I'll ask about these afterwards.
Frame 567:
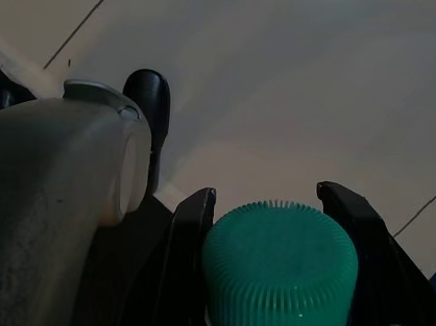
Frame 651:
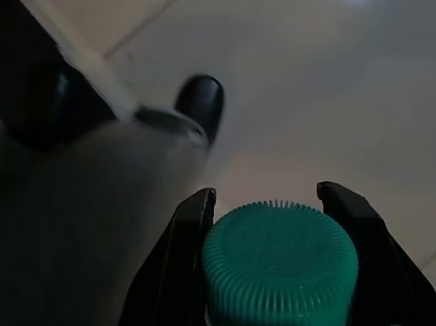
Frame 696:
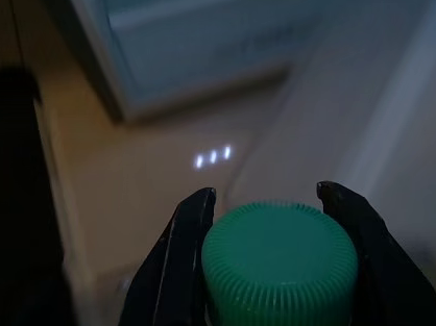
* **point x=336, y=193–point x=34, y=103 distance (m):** 0.776
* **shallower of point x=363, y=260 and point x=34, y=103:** point x=363, y=260
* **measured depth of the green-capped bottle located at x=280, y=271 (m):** 0.070
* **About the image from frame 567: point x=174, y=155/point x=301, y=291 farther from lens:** point x=174, y=155
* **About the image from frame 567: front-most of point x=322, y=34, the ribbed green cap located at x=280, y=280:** ribbed green cap located at x=280, y=280
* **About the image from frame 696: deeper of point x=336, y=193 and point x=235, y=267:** point x=336, y=193
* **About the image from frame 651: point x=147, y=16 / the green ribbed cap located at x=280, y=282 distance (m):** 0.580
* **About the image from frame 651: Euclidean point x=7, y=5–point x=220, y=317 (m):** 0.651
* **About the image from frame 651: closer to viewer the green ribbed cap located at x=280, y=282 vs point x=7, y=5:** green ribbed cap located at x=280, y=282
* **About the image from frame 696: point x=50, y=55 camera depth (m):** 0.800
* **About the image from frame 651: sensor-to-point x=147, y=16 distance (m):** 0.592
